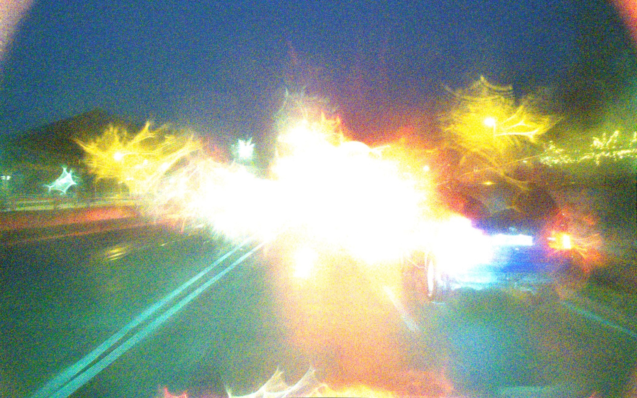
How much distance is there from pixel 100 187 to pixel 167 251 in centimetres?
6184

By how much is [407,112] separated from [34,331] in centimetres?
6898

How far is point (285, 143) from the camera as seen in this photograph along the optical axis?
47191mm

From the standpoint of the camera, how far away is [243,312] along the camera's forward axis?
693cm

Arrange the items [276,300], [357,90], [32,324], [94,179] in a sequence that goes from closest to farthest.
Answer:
[32,324] < [276,300] < [94,179] < [357,90]

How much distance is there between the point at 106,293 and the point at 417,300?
15.3 ft

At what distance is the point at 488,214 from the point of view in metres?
6.78

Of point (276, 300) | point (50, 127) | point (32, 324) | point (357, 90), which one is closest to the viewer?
point (32, 324)

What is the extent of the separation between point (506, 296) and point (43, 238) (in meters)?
14.0

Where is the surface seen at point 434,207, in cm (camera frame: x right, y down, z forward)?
(143, 14, 690)

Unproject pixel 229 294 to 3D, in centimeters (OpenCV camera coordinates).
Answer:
(-144, 144, 817)

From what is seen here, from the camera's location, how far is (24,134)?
40388 millimetres

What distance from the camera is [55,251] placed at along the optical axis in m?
13.2

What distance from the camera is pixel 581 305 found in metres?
6.76

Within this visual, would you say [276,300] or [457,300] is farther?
[276,300]

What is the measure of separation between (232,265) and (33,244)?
736cm

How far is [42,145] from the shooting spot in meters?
45.5

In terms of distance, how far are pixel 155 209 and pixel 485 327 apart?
21881mm

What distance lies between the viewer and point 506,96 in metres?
6.73

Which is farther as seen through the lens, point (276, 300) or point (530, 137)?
point (276, 300)

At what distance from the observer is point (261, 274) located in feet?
33.0

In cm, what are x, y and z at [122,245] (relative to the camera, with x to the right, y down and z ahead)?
(-552, 129, 1467)

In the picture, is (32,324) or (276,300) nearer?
(32,324)
